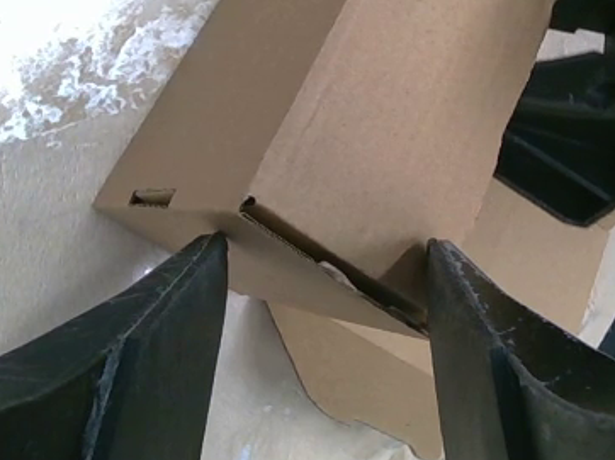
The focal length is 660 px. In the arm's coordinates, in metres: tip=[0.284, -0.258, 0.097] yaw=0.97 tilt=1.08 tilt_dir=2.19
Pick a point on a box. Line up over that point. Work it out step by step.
Box: at (325, 128)
Spot straight below the gripper: (324, 250)
Offset right in the image ≈ -0.008 m
Offset up in the image ≈ 0.025 m
Image right, in the arm's axes = (cos(yaw), sin(yaw)) = (cos(0.97), sin(0.97)) = (0.565, 0.825)
Image up, in the arm's axes = (-sin(yaw), cos(yaw)) = (-0.825, 0.565)
Move = offset right * image right + offset up * image up = -0.008 * (0.565, 0.825) + 0.025 * (-0.825, 0.565) = (-0.025, 0.008) m
New position = tip + move = (0.284, -0.258) + (-0.025, 0.008) = (0.259, -0.250) m
Distance to move = sqrt((-0.025)^2 + 0.008^2) = 0.026 m
Lined up before the move (within 0.02 m)? 0.026 >= 0.02, so no
